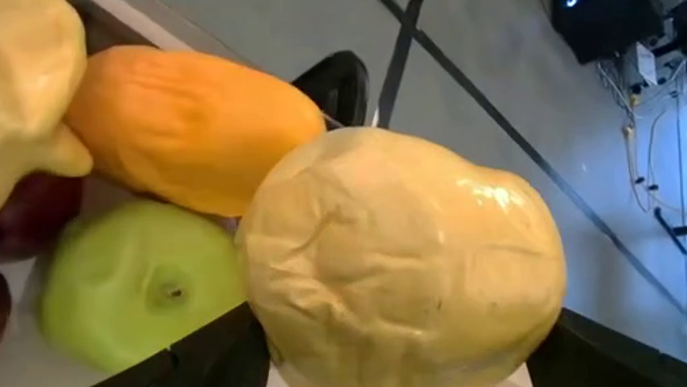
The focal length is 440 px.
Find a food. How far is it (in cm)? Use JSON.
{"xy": [399, 241], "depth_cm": 8.1}
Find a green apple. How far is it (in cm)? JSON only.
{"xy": [143, 284], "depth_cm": 14.7}
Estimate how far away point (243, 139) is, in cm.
13.7
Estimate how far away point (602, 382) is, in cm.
7.5
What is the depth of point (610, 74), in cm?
336.2
